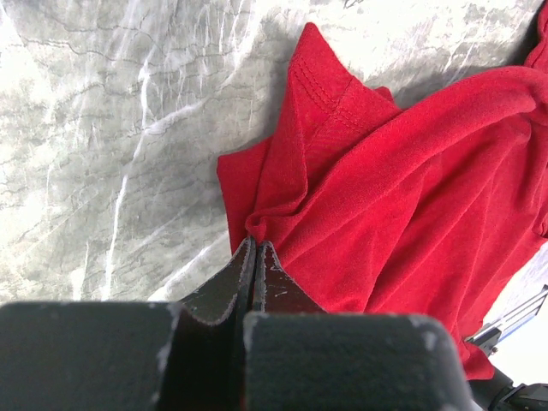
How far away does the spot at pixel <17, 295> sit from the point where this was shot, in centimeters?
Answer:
about 14.5 cm
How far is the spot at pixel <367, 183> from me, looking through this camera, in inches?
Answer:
about 7.6 in
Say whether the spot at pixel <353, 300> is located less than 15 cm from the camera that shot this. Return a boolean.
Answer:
false
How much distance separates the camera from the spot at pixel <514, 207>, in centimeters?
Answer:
about 36.8 cm
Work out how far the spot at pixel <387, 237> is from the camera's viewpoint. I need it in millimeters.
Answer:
about 236 mm
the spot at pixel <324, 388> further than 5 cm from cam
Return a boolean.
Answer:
false
